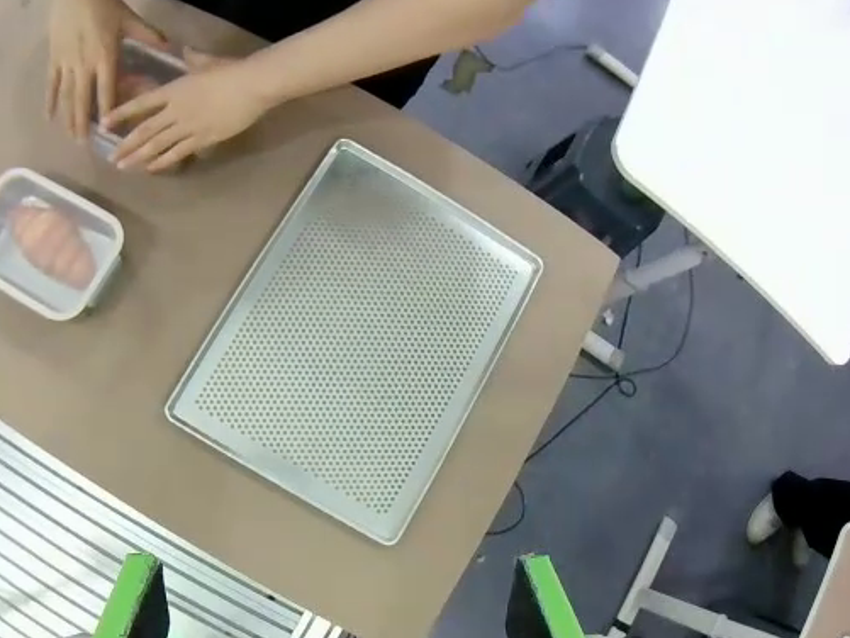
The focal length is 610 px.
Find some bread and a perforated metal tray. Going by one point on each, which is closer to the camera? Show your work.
Bread: pixel (50, 240), depth ≈ 64.3 cm
Perforated metal tray: pixel (336, 377), depth ≈ 71.2 cm
Depths: 64.3 < 71.2
Closer to the camera: bread
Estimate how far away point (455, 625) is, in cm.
162.4
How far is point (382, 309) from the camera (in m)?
0.724
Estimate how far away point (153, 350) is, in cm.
69.1
